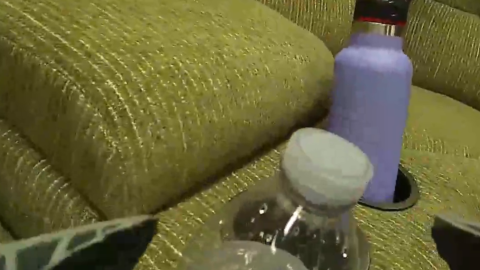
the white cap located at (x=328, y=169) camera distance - 13 cm.
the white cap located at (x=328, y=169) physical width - 3 cm.
